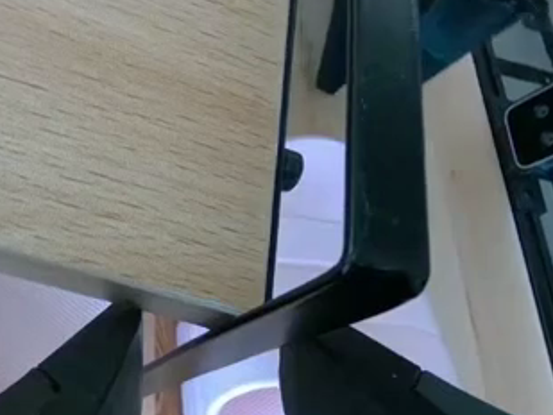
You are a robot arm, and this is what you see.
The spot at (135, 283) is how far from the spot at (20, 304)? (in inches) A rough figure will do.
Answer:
about 6in
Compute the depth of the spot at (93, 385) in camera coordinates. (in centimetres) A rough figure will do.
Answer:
about 7cm
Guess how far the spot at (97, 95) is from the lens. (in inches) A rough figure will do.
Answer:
about 4in
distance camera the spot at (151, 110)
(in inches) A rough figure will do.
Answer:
about 4in
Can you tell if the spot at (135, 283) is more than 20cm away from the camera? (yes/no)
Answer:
no
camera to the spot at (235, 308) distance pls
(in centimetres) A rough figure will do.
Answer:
about 9cm
